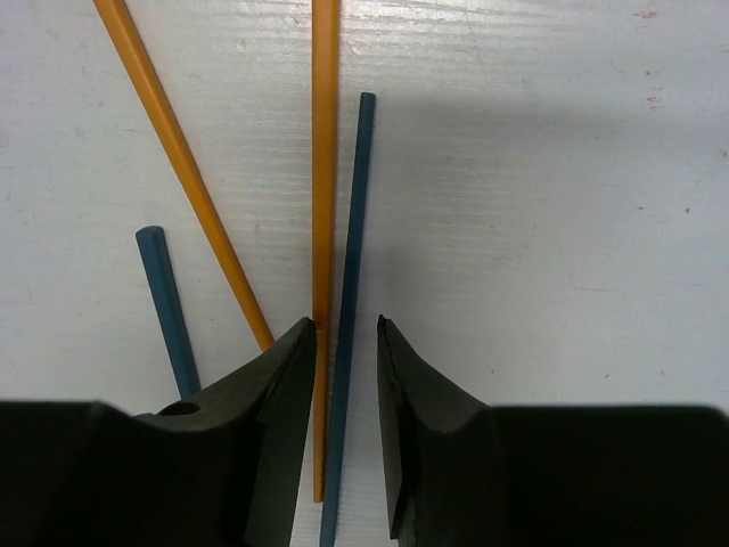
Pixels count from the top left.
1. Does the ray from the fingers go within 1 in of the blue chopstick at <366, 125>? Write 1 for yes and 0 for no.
0
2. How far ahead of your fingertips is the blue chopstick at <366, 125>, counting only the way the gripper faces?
The blue chopstick at <366, 125>: 3.5 cm.
